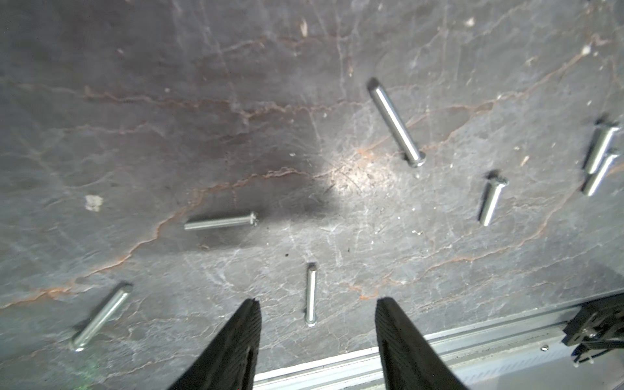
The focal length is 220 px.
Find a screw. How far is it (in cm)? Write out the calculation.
Location: (497, 182)
Edge pixels: (480, 220), (501, 177)
Size in pixels = √((501 − 480)² + (220 − 177)²) = 48 px
Actual size ≈ 2.8 cm
Distance from the camera = focal length × actual size ÷ size in pixels = 220 × 2.8 ÷ 48 = 12.8 cm
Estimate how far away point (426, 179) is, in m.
0.119
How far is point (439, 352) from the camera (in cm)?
22.1
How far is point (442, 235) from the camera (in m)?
0.142
